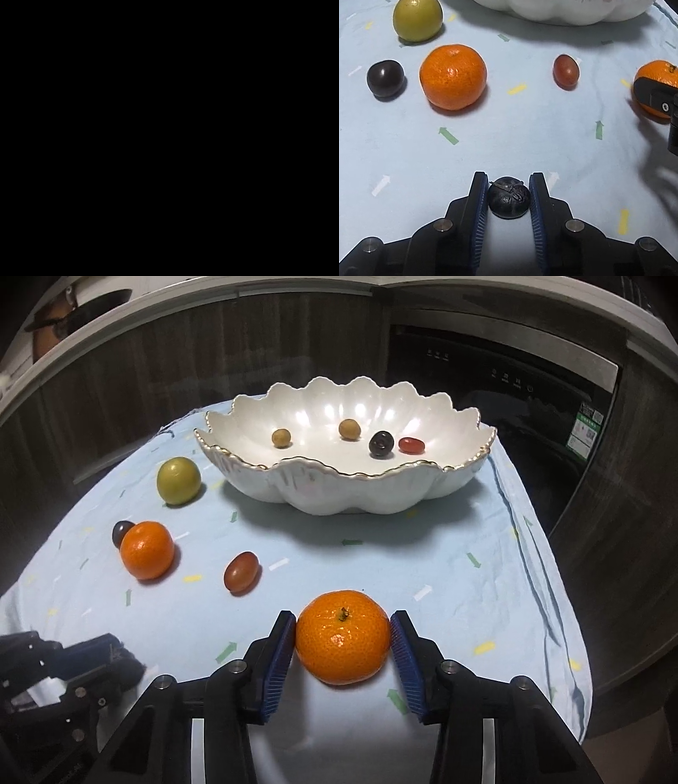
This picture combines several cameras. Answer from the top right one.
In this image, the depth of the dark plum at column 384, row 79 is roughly 0.151 m.
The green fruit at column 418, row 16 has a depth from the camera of 0.179 m.
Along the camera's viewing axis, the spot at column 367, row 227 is 0.113 m out.
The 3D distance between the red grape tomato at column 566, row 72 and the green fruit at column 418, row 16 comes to 0.133 m.
